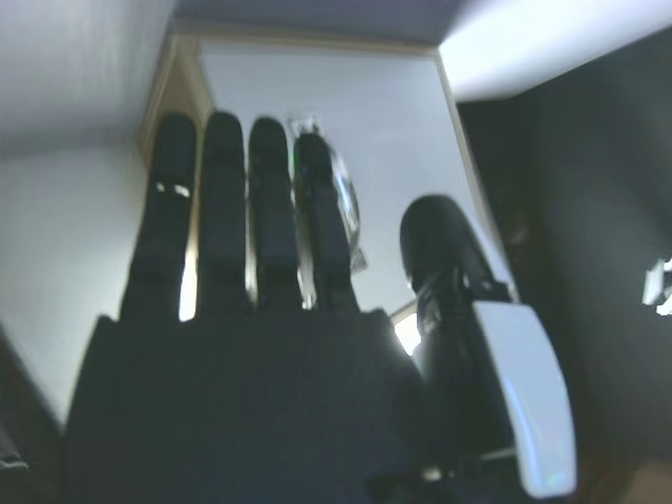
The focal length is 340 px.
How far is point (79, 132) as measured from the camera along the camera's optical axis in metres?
0.32

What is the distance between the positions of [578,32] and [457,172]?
0.32m

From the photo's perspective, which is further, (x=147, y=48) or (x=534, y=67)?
(x=534, y=67)

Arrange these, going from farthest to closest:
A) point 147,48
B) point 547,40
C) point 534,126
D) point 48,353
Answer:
point 534,126 > point 547,40 > point 48,353 > point 147,48

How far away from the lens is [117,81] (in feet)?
0.87

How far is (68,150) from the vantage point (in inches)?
13.37

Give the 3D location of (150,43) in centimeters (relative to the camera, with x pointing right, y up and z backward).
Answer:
(-13.6, 16.6, -23.3)

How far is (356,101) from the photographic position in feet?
1.01

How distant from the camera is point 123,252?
0.38 metres

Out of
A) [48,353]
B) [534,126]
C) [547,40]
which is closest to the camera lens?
[48,353]

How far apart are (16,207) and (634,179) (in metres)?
0.98

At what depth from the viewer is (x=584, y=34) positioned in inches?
18.35

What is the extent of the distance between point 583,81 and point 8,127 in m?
0.91

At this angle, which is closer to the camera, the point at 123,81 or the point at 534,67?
the point at 123,81

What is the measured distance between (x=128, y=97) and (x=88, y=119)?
5.0cm

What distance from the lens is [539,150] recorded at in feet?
2.51

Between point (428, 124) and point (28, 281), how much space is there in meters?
0.44

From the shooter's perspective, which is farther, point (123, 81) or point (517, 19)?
point (517, 19)

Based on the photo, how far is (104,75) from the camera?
250 mm

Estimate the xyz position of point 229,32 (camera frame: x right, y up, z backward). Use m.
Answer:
(-0.080, 0.177, -0.240)

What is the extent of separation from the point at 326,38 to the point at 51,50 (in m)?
0.21

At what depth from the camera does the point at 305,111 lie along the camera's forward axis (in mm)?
276

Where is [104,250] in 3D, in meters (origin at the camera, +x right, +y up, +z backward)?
(-0.260, 0.023, -0.365)
